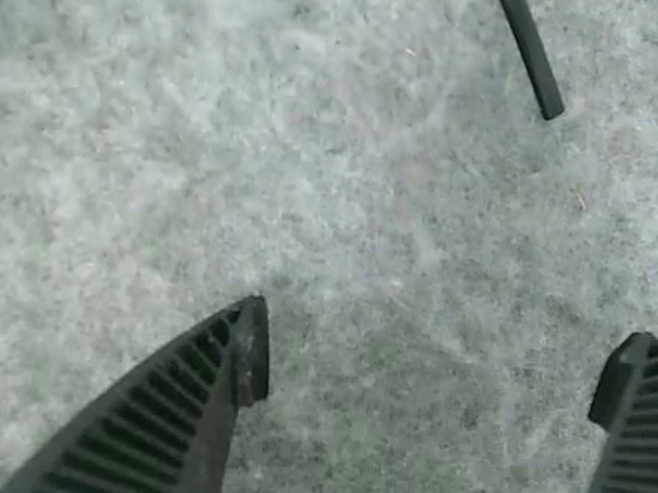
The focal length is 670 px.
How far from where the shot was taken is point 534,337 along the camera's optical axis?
162 millimetres

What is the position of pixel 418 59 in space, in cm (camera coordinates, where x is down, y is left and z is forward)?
(-4.5, -2.2, 16.0)

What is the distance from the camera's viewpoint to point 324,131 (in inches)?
5.98

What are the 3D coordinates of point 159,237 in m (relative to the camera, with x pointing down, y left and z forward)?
(-0.002, 0.035, 0.140)

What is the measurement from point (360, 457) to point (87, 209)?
0.255ft

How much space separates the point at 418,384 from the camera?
153mm

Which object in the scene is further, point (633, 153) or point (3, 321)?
point (633, 153)

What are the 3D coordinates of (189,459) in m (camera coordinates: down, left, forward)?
(0.028, 0.019, 0.092)

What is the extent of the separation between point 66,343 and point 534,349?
0.341 feet

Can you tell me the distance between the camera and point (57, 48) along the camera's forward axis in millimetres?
138

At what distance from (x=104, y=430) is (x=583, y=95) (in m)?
0.140

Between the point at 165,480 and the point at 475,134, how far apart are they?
0.110 meters

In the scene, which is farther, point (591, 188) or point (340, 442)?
point (591, 188)

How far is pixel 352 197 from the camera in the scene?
0.153m

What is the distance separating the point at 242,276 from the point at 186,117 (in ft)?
0.118

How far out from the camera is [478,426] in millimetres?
156

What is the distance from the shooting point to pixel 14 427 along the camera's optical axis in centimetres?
13.0

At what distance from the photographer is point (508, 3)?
0.165 m

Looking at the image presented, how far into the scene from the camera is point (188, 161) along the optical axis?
0.143 meters

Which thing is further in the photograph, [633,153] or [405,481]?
[633,153]

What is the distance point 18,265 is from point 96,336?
0.020 m
